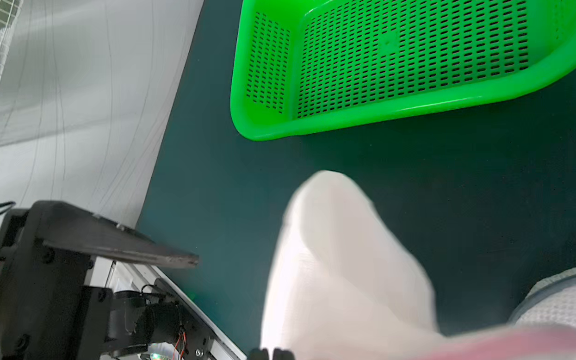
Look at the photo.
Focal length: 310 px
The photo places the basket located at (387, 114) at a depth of 321 mm.
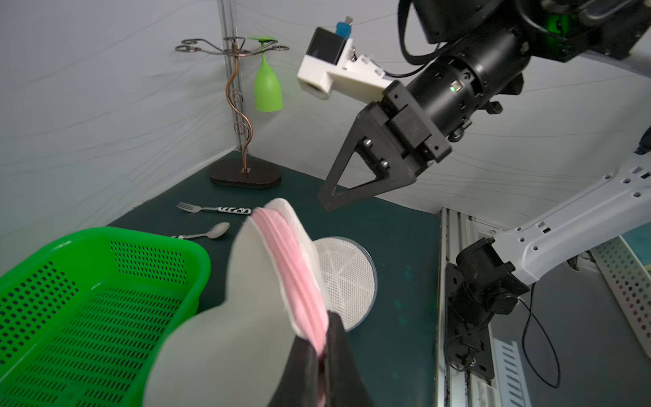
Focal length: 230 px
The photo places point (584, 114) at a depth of 457 mm.
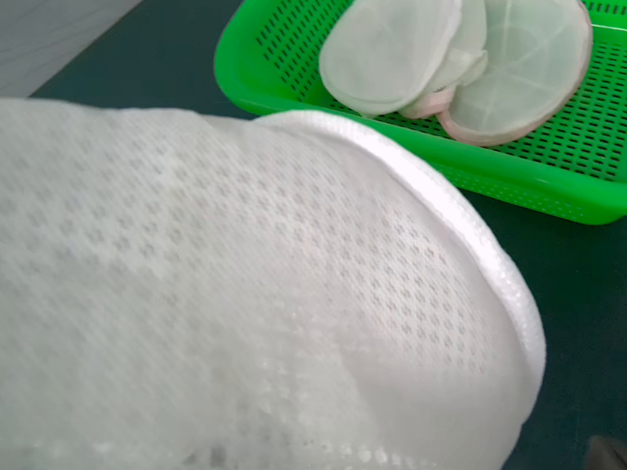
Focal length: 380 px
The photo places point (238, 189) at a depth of 93 mm.
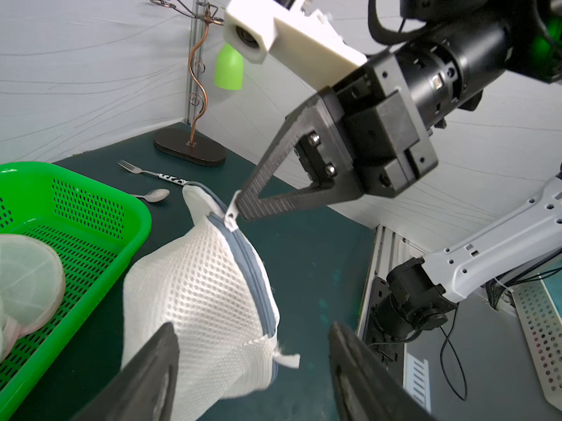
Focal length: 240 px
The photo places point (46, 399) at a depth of 248 mm.
